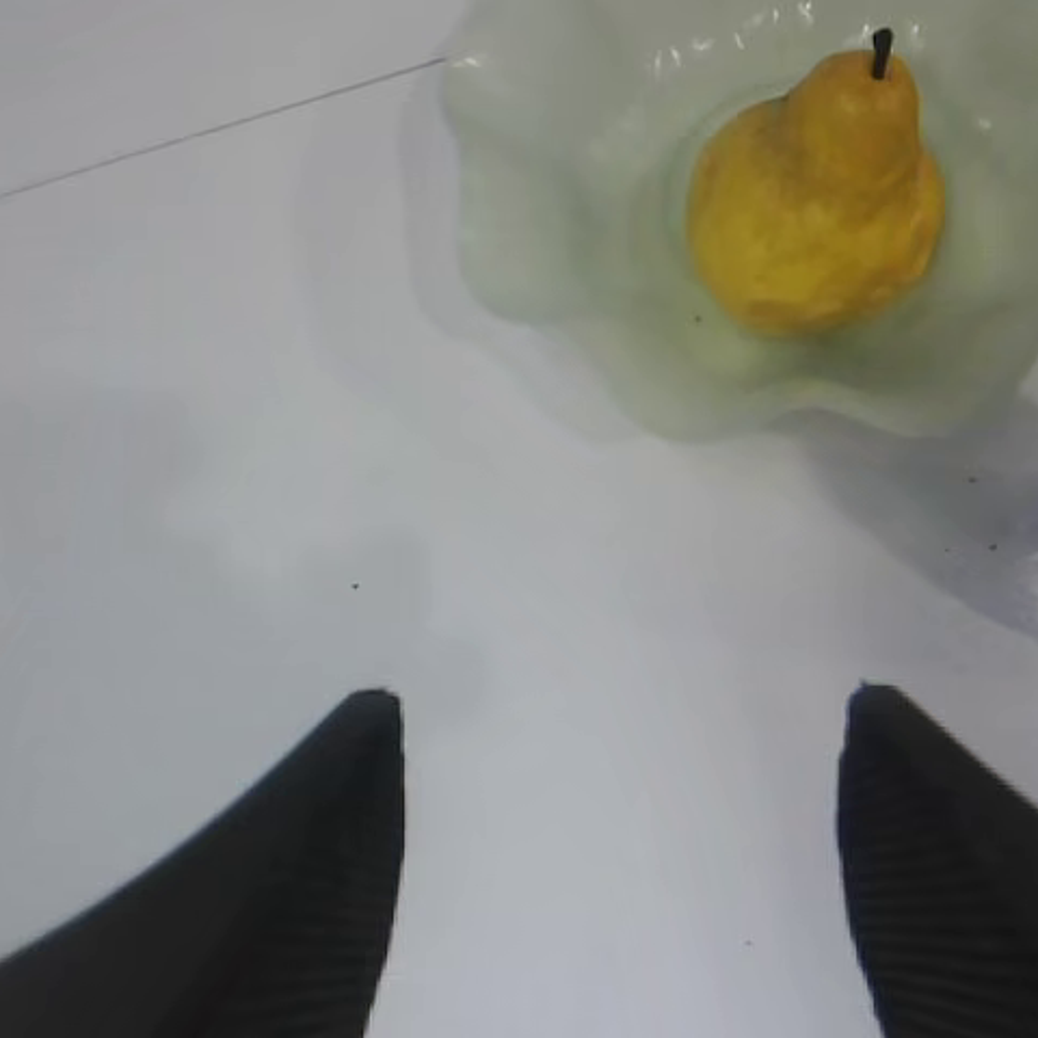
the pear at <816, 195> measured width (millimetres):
71
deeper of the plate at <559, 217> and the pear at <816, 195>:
plate
